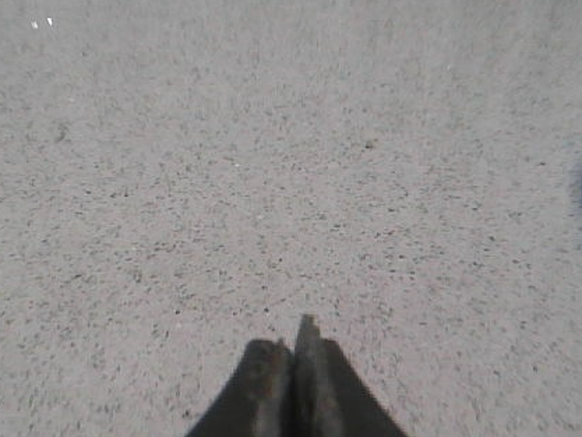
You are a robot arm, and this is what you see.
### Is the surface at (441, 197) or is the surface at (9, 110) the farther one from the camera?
surface at (9, 110)

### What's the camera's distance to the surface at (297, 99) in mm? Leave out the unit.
436

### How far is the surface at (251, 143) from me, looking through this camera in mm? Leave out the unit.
403

